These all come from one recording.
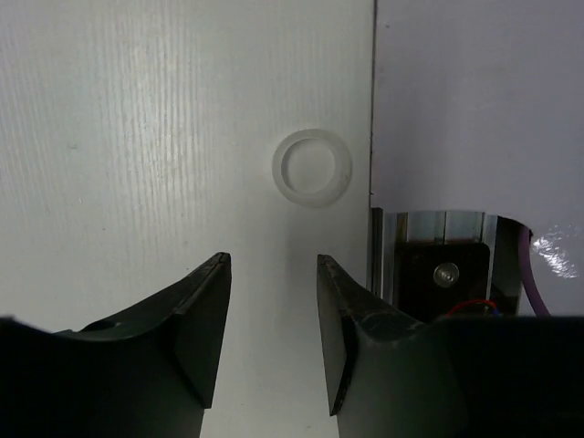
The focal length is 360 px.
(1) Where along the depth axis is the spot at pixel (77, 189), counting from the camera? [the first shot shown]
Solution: 24.4 cm.
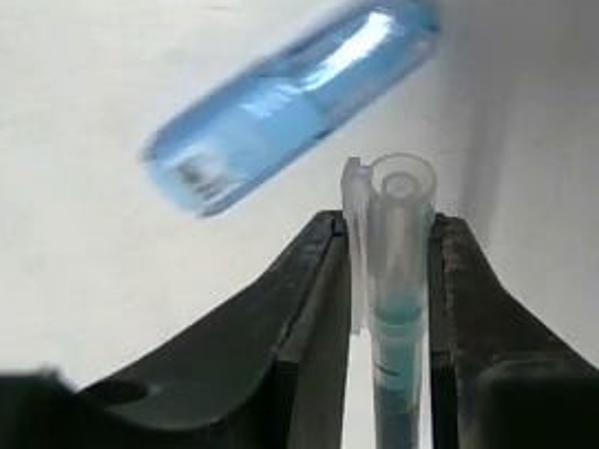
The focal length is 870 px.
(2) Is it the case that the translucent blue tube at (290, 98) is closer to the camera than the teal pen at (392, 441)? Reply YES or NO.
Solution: NO.
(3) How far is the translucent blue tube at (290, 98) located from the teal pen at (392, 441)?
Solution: 8.6 cm.
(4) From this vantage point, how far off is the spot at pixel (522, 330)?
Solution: 9.2 cm.
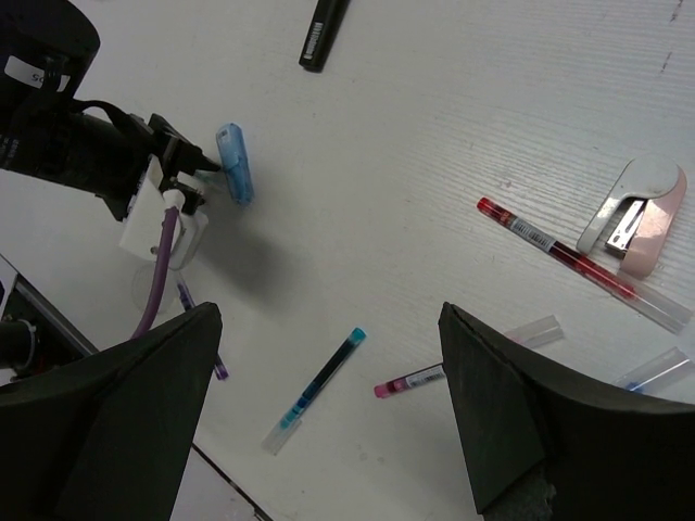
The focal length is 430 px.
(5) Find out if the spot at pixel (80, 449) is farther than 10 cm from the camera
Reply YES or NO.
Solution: NO.
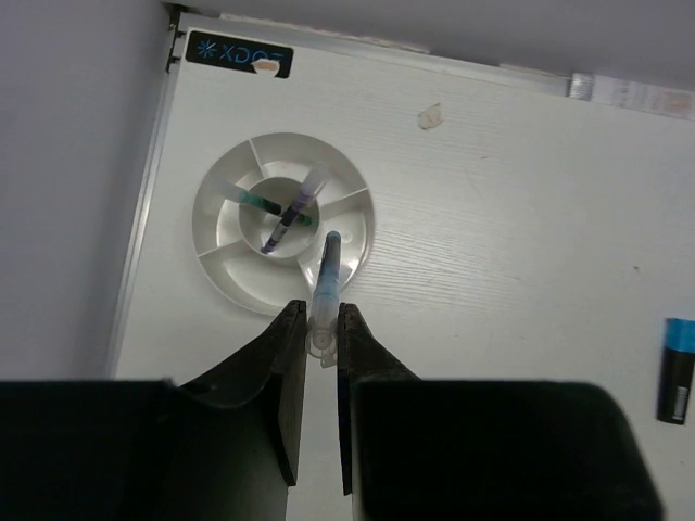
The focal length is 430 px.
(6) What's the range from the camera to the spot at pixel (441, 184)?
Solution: 44.0 cm.
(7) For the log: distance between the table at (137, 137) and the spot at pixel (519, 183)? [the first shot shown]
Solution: 27.5 cm.
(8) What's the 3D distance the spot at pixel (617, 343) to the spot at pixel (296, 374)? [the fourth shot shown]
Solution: 44.2 cm.
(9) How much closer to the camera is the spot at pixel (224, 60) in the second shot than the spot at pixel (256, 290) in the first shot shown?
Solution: 4.1 cm.
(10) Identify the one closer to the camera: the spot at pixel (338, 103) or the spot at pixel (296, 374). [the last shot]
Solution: The spot at pixel (296, 374).
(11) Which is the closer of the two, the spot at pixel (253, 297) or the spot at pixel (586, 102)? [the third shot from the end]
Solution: The spot at pixel (253, 297).
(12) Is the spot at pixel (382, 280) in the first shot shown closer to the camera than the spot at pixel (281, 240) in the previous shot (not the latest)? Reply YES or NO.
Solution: YES.
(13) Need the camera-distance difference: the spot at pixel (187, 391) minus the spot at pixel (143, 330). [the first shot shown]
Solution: 2.5 cm.
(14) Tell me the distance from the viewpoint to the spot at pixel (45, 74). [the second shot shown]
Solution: 23.8 cm.
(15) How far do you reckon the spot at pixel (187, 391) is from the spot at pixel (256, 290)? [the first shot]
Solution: 17.3 cm.
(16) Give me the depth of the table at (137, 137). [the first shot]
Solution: 23.9 cm.
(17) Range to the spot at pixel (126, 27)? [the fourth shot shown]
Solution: 40.7 cm.
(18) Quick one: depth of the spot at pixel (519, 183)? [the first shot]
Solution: 26.2 cm.
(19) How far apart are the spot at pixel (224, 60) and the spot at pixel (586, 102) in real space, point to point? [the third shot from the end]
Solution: 9.6 cm.
